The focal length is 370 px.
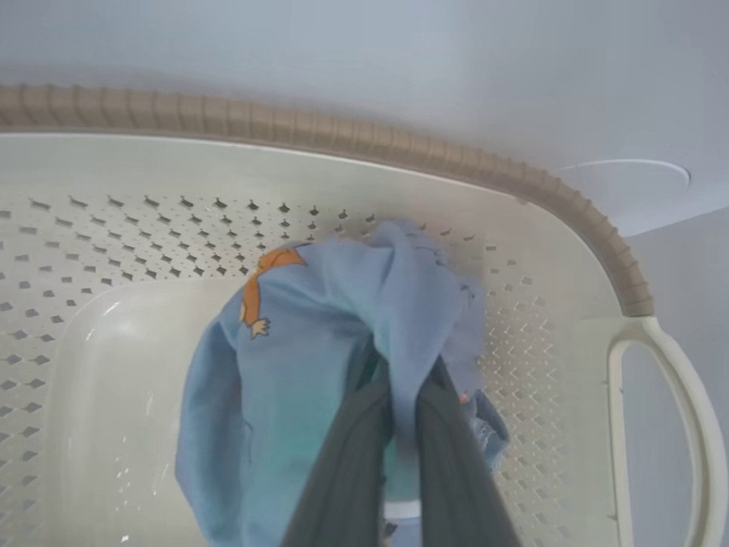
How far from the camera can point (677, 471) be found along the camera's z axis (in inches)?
10.33

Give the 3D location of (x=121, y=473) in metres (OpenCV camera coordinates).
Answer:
(-0.129, 0.107, 0.210)

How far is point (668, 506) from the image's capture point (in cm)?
25.5

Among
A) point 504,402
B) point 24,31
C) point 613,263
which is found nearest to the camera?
point 24,31

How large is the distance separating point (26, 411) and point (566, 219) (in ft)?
0.883

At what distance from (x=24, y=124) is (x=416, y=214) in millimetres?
130

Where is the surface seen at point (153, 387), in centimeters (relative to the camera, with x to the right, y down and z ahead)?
(-11.8, 6.4, 22.1)

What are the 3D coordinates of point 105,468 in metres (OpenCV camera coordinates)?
(-0.137, 0.104, 0.209)

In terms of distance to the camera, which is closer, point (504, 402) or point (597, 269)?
point (597, 269)

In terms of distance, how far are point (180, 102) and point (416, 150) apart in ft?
0.254

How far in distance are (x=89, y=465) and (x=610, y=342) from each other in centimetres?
26.3

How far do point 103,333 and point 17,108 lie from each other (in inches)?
5.67

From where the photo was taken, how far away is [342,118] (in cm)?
13.0

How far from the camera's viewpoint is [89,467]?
20.8cm

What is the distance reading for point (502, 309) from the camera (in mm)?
187

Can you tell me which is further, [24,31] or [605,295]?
[605,295]

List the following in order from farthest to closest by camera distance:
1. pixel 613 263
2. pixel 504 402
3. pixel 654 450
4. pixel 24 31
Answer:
1. pixel 654 450
2. pixel 504 402
3. pixel 613 263
4. pixel 24 31

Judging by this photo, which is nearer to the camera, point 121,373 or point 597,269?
point 597,269

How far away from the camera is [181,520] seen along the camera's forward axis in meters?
0.211

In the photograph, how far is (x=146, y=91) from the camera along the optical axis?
0.390ft

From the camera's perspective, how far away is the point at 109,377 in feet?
0.716

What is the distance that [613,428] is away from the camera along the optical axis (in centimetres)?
13.6

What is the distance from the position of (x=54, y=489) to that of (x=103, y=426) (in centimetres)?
3.5
